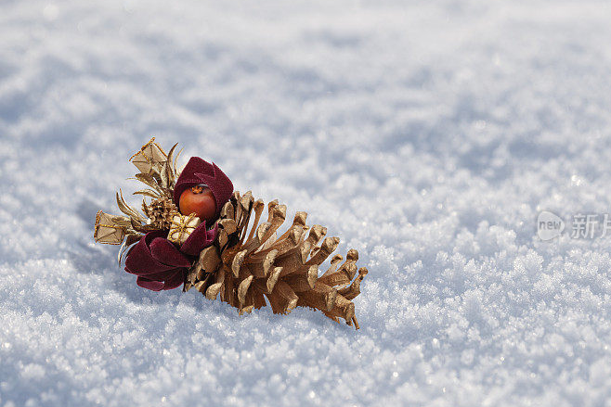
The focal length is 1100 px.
A gripper closing on the pine cone at x=275, y=264 needs an opening of about 4.9 cm.
The object referred to as the burgundy fabric flower at x=166, y=254 is roughly 6.4 cm long.
The maximum extent of the christmas ornament at x=226, y=242 is roughly 12.0 cm.
Relative to the camera, the burgundy fabric flower at x=166, y=254 sits at a depth of 49.9 cm.
